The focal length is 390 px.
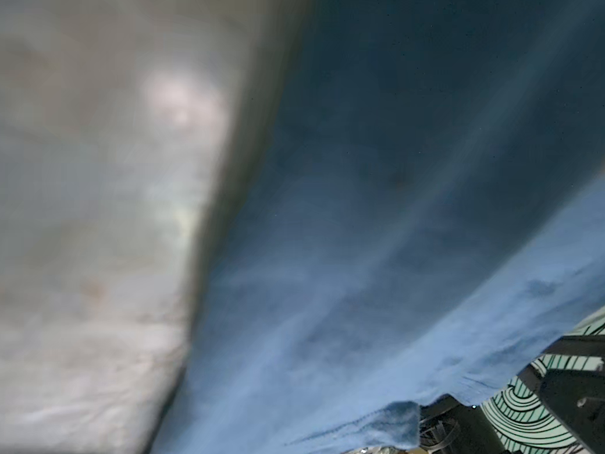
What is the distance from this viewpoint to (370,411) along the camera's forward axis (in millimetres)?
156

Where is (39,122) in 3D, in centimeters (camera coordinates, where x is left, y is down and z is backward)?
(2.1, -0.8, -3.1)

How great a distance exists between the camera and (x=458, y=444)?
15.82 inches

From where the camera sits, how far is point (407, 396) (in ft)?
0.54

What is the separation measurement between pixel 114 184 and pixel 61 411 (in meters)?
0.05

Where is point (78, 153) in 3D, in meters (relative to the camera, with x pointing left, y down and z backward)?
(0.019, -0.006, -0.034)

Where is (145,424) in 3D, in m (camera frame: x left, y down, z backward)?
(0.035, 0.041, -0.083)

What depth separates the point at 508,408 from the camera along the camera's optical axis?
690 mm

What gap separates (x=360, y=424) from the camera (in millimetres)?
169

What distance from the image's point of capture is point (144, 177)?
3.8cm

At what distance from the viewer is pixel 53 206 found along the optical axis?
36 mm

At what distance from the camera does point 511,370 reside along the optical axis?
19.2 centimetres

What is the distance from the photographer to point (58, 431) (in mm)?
68

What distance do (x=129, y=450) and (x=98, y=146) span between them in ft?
0.28
